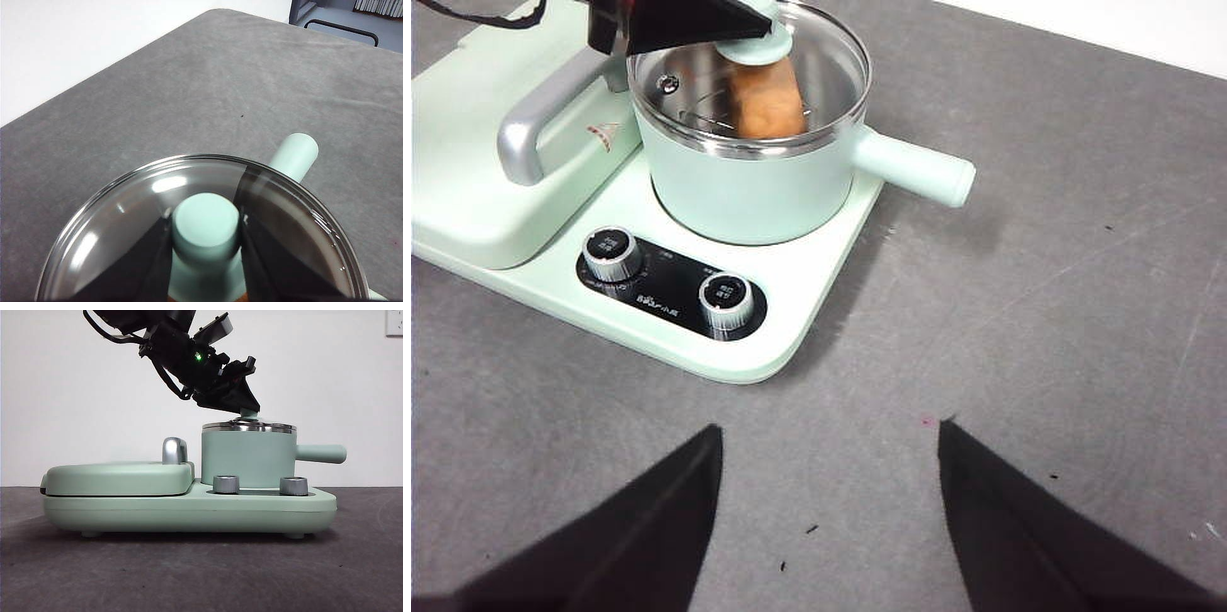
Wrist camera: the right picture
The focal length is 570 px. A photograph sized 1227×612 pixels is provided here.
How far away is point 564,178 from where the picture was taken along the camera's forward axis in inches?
15.33

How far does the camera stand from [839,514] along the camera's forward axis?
0.36 metres

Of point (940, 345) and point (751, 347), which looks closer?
point (751, 347)

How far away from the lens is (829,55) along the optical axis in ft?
1.29

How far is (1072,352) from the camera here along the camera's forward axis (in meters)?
0.44

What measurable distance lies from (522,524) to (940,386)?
0.28 meters

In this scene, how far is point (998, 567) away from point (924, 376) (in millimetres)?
333

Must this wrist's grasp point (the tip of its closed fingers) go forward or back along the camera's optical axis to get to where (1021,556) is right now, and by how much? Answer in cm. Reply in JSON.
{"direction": "back", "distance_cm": 4.3}

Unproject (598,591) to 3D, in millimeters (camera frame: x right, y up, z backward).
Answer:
(-28, -35, -70)

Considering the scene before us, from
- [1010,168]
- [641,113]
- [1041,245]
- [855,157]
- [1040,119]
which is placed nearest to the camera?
[641,113]

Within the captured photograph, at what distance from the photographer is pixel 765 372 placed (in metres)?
0.36

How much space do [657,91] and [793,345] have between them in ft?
0.63

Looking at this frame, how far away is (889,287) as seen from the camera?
0.46 meters

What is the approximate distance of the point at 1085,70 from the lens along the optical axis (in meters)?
0.64

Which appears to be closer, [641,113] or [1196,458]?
[641,113]

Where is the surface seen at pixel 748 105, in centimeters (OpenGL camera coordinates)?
(-5.2, 12.9, -37.2)

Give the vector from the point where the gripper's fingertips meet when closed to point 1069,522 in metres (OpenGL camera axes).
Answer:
(0.033, -0.001, 0.042)

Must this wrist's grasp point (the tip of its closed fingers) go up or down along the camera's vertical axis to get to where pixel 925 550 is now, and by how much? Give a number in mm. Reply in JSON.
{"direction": "down", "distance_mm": 121}

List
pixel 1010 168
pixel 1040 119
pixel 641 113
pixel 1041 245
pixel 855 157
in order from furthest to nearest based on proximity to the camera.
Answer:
pixel 1040 119
pixel 1010 168
pixel 1041 245
pixel 855 157
pixel 641 113

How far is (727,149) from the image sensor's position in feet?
1.09

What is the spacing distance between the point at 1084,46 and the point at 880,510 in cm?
59.0

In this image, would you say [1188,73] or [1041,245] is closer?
[1041,245]

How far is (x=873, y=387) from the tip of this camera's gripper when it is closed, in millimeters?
293

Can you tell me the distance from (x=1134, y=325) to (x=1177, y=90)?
341 mm

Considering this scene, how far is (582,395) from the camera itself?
1.294 ft

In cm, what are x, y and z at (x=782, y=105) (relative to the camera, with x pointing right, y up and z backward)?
(-3.0, 13.0, -37.5)

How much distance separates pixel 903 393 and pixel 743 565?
15.5 centimetres
